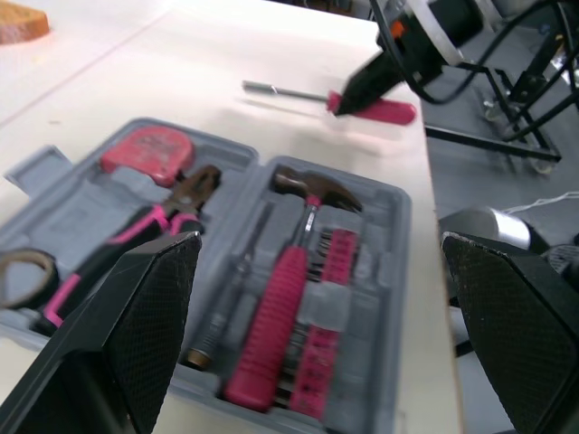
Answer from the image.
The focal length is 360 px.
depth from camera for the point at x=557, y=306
6.2 centimetres.
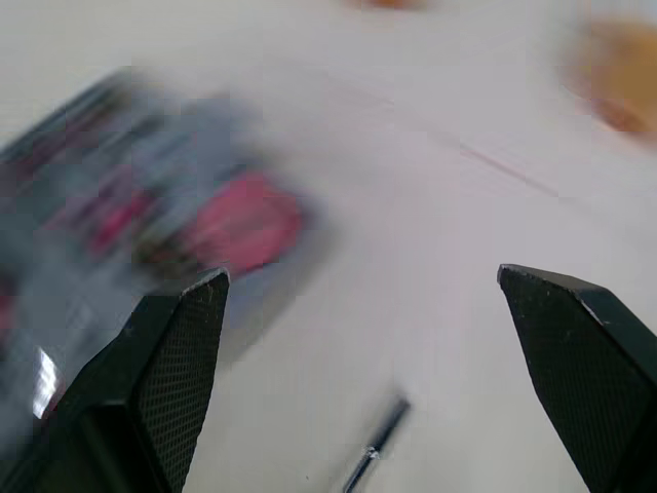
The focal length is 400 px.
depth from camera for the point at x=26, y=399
20.8 centimetres.
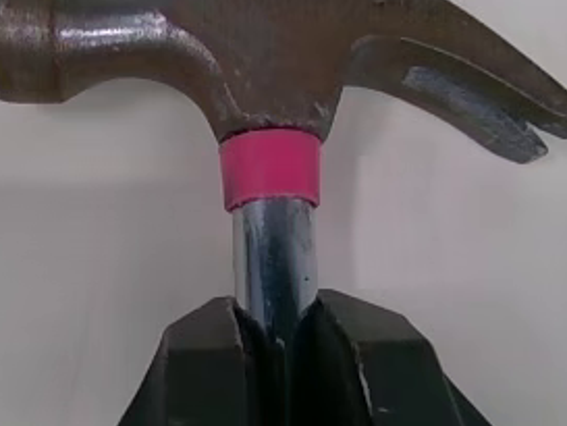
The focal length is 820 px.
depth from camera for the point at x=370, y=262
11.6 centimetres.
